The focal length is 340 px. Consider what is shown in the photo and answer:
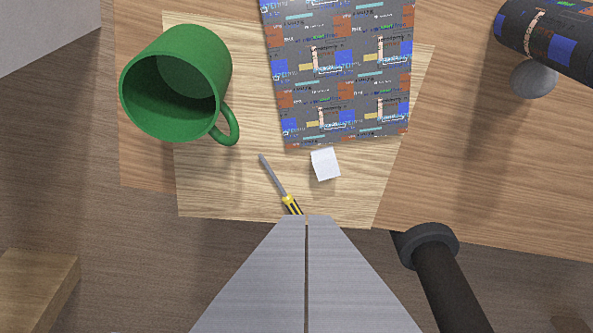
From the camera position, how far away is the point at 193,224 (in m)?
1.366

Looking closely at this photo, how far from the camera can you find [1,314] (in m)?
1.179

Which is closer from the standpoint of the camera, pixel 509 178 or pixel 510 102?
pixel 510 102

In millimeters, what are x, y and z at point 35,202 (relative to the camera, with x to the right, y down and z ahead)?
(-977, 134, 1269)

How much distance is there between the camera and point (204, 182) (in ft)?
1.450

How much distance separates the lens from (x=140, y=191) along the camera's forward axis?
1.263 m

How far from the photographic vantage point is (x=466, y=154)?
0.436 meters

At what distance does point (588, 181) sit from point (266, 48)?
0.476 m

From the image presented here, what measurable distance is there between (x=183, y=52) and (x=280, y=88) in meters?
0.123

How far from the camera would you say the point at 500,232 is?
52.1cm

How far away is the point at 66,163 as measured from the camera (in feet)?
3.867

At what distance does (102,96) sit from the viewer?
3.439 feet

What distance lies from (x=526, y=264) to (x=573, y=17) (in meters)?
1.703

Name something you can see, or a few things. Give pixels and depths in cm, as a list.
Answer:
- mug (180, 87): 36.4 cm
- block (325, 163): 39.9 cm
- book (340, 67): 35.3 cm
- can (550, 34): 27.0 cm
- screwdriver (285, 197): 44.6 cm
- ball (532, 80): 34.2 cm

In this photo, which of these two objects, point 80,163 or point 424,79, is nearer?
point 424,79

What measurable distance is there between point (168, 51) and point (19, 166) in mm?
1270

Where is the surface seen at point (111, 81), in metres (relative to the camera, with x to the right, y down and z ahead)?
(-0.559, -0.256, 1.023)

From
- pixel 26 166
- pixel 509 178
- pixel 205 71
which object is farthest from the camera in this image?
pixel 26 166
